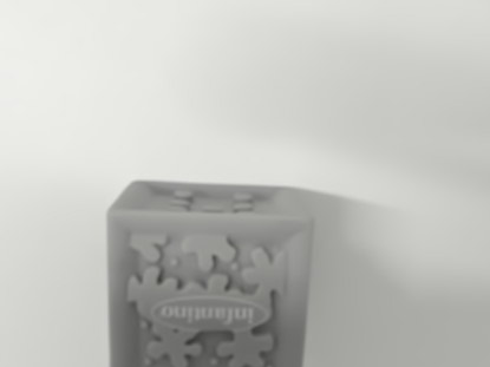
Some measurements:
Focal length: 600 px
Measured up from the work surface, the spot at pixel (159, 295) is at 4.9 centimeters.
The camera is 20.2 centimeters above the work surface.
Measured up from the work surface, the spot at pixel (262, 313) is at 4.9 centimeters.
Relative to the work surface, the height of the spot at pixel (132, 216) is 4.9 centimeters.
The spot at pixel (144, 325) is 4.8 centimeters above the work surface.
